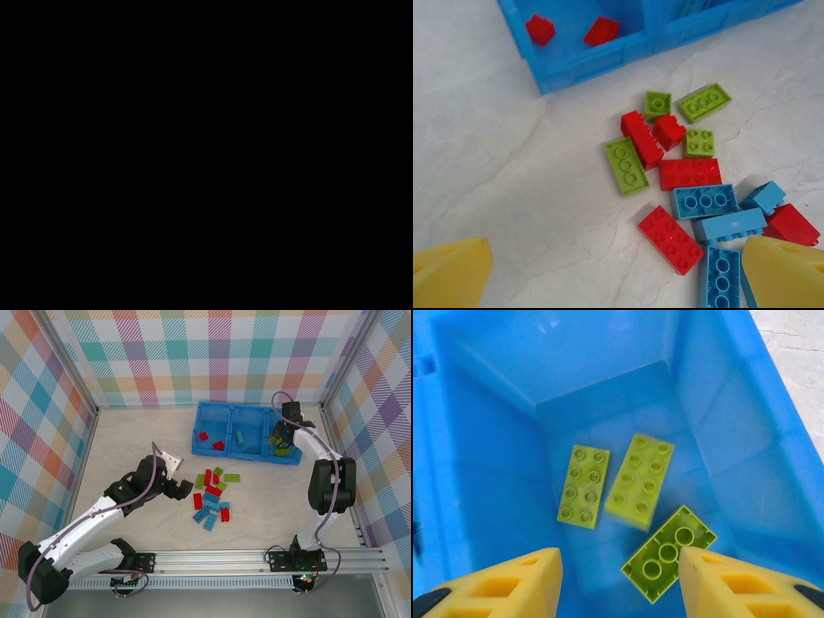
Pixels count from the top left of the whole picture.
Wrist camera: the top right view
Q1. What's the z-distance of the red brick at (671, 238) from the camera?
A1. 24.7cm or so.

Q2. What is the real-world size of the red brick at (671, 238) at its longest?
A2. Somewhere around 6.3cm.

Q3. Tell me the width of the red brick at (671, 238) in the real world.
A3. I'd estimate 3.2cm.

